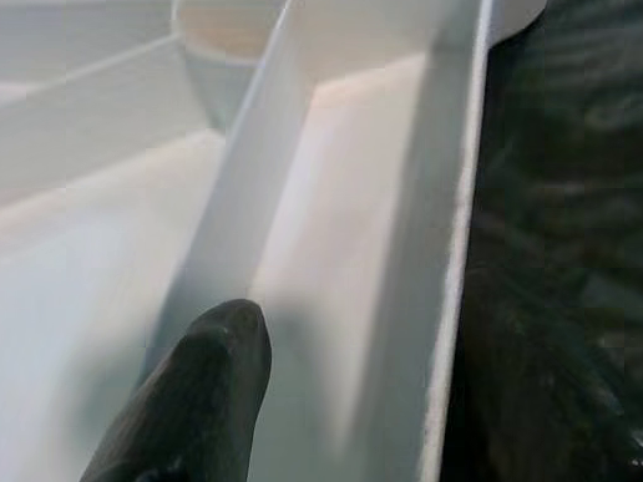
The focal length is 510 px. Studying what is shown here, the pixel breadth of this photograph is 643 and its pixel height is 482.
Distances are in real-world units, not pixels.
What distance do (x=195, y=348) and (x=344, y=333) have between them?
68mm

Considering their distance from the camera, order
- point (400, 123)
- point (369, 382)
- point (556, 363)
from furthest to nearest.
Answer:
point (400, 123)
point (369, 382)
point (556, 363)

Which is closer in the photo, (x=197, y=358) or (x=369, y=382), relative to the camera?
(x=197, y=358)

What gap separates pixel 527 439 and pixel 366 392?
60 mm

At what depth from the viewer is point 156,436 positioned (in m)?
0.060

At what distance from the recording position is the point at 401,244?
0.476ft

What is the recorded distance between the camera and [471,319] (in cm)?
8.3

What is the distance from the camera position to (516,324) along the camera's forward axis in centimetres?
7.4

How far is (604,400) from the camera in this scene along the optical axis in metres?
0.061

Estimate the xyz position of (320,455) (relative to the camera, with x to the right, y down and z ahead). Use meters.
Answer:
(0.000, 0.049, 0.115)

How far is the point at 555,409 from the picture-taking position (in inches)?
2.49

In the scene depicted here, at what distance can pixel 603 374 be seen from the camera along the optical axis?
0.066 m

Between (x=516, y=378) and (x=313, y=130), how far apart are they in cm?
13.3

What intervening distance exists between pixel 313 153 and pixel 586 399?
13.3cm

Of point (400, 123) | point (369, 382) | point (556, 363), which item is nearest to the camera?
point (556, 363)

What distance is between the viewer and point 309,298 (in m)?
0.146

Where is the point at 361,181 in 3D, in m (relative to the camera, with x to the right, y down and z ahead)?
(0.013, -0.020, 0.168)

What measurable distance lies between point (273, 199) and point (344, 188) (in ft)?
0.078

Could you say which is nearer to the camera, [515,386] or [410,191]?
[515,386]

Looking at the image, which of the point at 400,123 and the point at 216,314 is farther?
the point at 400,123

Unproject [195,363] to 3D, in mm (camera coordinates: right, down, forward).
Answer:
(-18, 17, 71)

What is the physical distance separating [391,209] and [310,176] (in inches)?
1.34

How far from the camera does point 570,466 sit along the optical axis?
0.061 m
